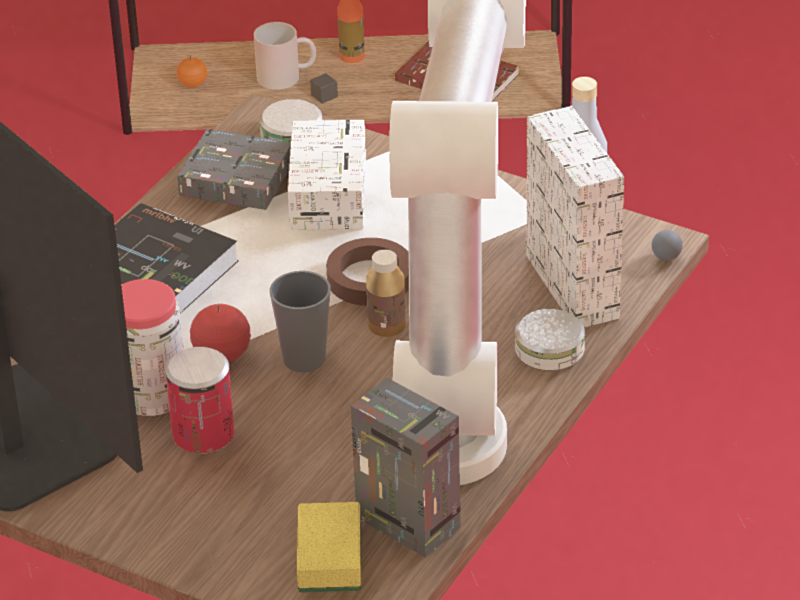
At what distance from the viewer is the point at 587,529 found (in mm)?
4394

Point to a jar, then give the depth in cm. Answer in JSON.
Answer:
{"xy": [151, 341], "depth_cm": 318.0}

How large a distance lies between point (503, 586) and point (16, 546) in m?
0.794

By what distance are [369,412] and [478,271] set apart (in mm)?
212

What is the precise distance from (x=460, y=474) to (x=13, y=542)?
146.3 cm

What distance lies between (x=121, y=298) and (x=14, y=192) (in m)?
0.194

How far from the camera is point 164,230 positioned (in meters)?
3.490

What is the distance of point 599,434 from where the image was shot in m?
4.572

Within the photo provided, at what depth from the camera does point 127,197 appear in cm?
512.9

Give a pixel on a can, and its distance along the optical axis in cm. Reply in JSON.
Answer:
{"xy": [200, 400], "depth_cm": 314.7}

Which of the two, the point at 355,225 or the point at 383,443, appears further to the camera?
the point at 355,225

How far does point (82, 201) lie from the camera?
2777 millimetres

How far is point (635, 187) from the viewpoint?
5.111 m

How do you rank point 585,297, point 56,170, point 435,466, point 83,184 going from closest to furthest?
point 56,170, point 435,466, point 585,297, point 83,184

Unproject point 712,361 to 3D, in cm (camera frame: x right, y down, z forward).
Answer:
(54.3, 10.7, 471.2)

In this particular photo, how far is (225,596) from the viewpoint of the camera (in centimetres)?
302.0

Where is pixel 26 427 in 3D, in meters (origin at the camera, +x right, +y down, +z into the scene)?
(-0.445, 0.152, 3.235)

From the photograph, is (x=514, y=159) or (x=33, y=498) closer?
(x=33, y=498)

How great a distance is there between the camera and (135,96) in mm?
5377
